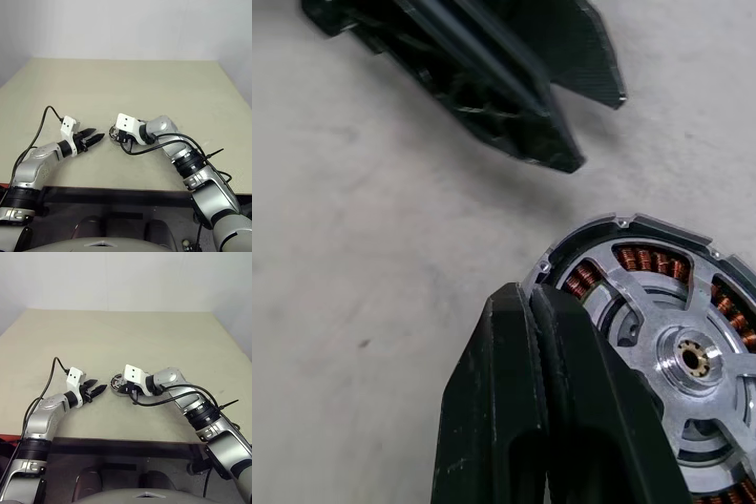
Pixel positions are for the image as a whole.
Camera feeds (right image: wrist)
[request] Determine the additional camera distance of the surface at (753, 317) over the spoked rotor at (682, 362). Use cm. A rough figure will do. Format: JSON
[reply] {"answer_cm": 2}
[request] Can you tell if the surface at (445, 413) is more than 10 centimeters away from the camera? Format: JSON
[reply] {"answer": false}
[request] Tell me how far into the scene the surface at (755, 183) sits, measured from the camera. Use cm. A rough figure will do. Format: JSON
[reply] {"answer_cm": 19}
[request] Depth-wise, the surface at (643, 433) or the surface at (545, 295): which comes first? Format: JSON
[reply] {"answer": "surface at (643, 433)"}
[request] Please determine how far apart the spoked rotor at (682, 362) and the surface at (545, 295) are. Use cm. A rough figure will do. Format: JSON
[reply] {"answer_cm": 4}
